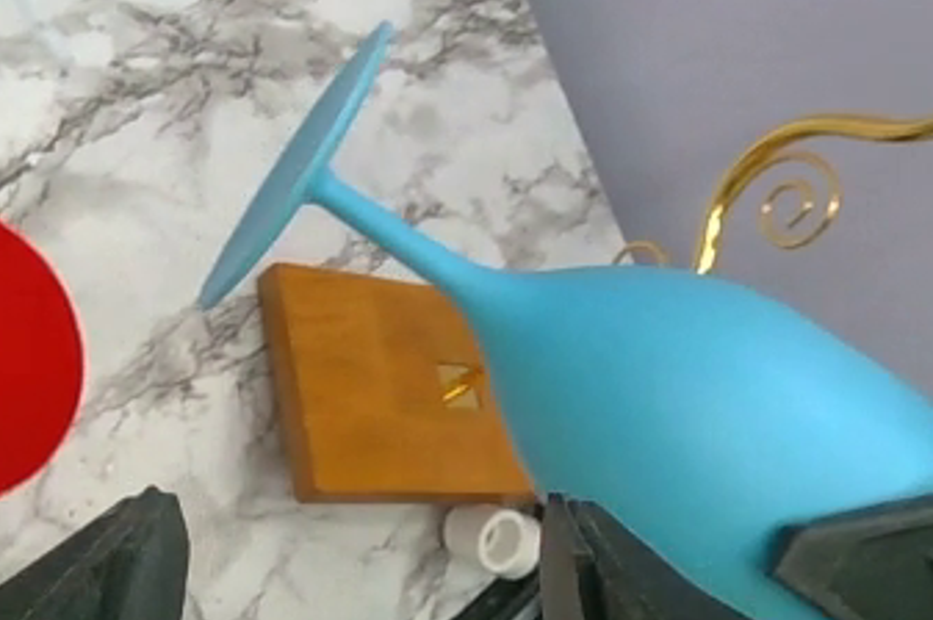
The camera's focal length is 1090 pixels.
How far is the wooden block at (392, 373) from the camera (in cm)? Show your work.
Physical size ≈ 12.0 cm
Edges: (377, 281), (414, 500)
Apparent size = √((414 − 377)² + (500 − 281)²) = 222 px
Depth = focal length × physical size / apparent size = 1090 × 12.0 / 222 = 58.9 cm
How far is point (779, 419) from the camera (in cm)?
24.0
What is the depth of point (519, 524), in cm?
59.0
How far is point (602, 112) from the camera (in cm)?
76.6
